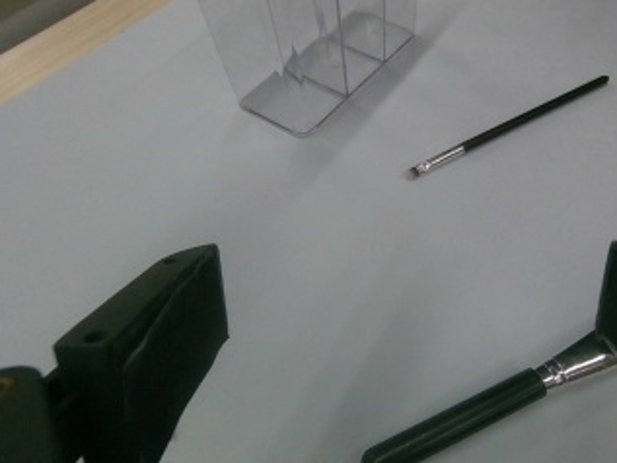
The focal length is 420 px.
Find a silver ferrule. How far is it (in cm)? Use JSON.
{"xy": [588, 356], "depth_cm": 16.8}
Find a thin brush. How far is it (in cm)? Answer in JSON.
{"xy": [456, 150], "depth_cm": 23.6}
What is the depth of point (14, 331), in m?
0.192
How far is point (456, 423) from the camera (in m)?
0.156
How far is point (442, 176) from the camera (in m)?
0.232
